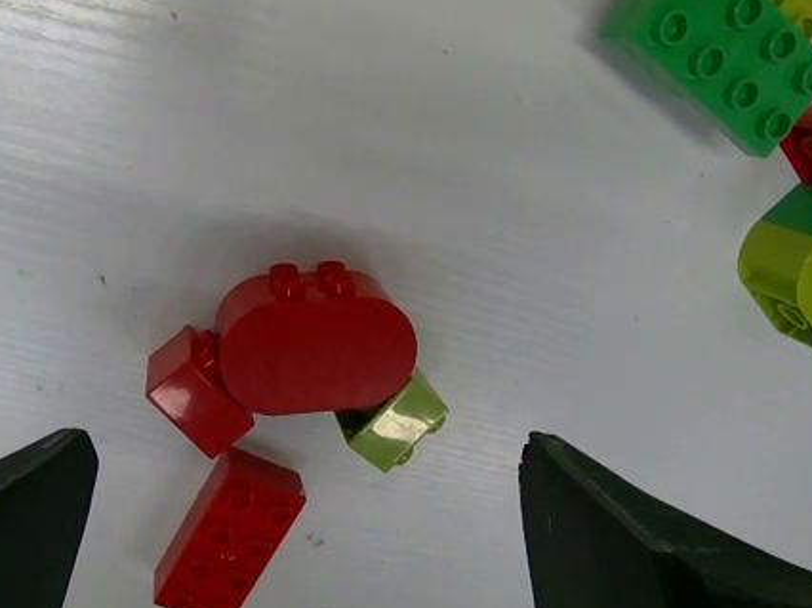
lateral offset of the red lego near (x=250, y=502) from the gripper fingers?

1.9 cm left

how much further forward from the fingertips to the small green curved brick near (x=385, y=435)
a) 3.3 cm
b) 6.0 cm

b) 6.0 cm

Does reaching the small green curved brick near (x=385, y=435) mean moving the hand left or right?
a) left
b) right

b) right

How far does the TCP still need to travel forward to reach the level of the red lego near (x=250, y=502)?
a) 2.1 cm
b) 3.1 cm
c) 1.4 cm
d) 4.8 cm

d) 4.8 cm

